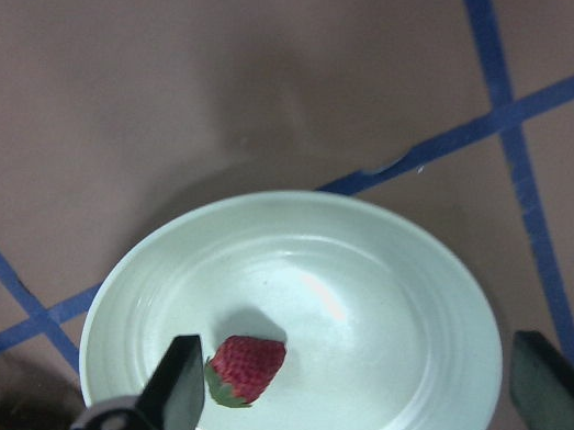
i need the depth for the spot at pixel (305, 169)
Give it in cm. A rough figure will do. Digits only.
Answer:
22
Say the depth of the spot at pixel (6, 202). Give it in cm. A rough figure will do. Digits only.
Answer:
24
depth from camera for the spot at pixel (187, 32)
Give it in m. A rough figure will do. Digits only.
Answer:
0.20
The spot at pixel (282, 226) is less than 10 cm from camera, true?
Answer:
No
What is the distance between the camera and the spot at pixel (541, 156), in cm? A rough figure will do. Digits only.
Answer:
22
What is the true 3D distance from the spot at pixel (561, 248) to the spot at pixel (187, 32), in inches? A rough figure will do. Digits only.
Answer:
8
